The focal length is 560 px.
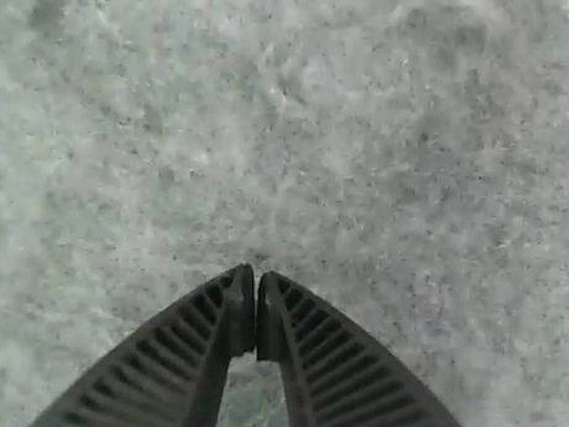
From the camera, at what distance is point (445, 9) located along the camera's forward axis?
14.6 cm

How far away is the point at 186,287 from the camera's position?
0.131 m

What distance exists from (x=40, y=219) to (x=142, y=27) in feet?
0.164

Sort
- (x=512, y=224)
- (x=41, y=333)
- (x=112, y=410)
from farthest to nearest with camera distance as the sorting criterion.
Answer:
(x=512, y=224), (x=41, y=333), (x=112, y=410)

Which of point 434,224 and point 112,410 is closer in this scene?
point 112,410

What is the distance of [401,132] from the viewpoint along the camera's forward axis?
142 mm

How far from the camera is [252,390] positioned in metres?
0.131

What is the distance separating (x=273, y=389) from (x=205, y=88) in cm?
7.3

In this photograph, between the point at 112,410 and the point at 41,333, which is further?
the point at 41,333

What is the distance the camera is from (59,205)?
12.7cm

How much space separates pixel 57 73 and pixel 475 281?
0.113 meters

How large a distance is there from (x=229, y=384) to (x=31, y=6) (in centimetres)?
9.7

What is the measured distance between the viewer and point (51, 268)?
0.126 metres

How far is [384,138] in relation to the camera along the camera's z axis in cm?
14.1

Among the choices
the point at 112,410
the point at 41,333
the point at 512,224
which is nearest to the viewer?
the point at 112,410

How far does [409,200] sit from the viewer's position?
0.464 feet

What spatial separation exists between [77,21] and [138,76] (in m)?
0.018

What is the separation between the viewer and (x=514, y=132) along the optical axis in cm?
14.8

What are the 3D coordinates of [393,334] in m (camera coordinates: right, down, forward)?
(0.027, 0.030, 0.138)

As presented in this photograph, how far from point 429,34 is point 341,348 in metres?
0.088

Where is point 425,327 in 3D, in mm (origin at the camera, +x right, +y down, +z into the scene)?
(35, 28, 140)

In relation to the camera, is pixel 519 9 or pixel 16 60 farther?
pixel 519 9

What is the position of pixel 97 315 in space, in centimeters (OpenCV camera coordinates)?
(-4.2, 2.3, 12.7)
